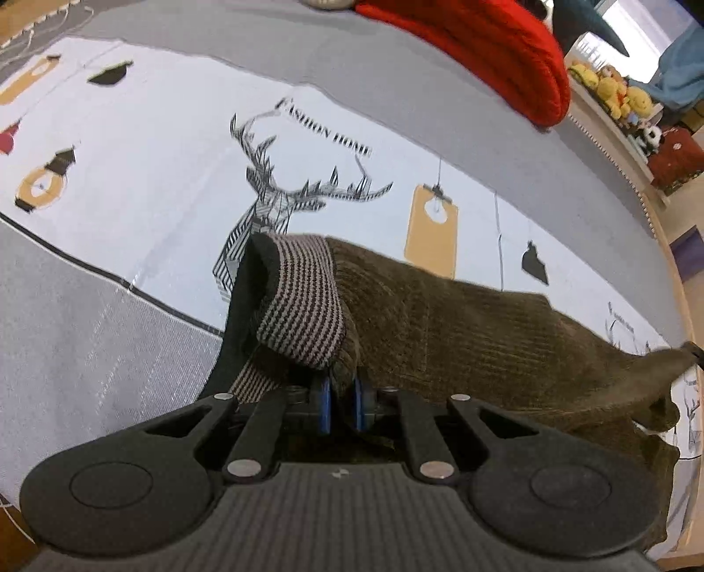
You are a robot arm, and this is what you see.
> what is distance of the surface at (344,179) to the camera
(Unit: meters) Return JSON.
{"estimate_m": 0.330}
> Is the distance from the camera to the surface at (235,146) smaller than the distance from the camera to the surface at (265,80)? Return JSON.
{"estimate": true}
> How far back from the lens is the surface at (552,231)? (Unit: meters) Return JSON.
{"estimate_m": 0.464}
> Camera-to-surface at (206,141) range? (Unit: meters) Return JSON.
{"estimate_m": 0.286}
